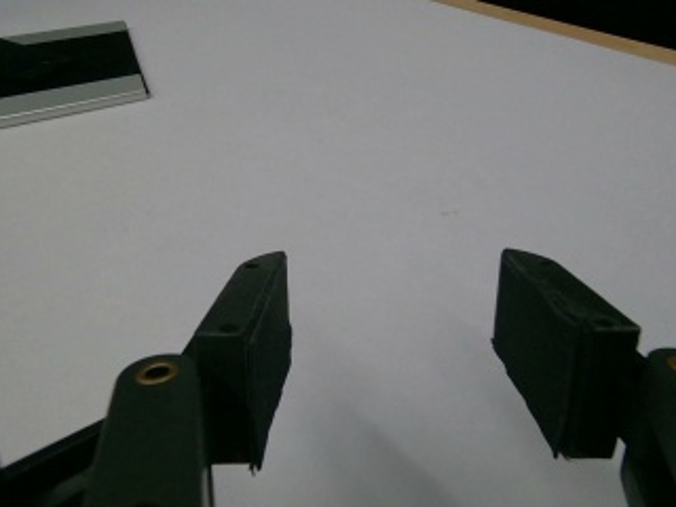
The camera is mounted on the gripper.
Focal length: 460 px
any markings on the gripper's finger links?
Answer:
Yes, there's a brass-coloured ring around a hole on the left dark link.
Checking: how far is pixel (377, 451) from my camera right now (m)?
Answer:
Approx. 0.136 metres
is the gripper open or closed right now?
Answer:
Open, with nothing between the jaws.
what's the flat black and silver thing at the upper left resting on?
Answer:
It's lying on the white tabletop.
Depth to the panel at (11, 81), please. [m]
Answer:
Approx. 0.326 metres
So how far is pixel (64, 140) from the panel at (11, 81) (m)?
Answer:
Approx. 0.103 metres
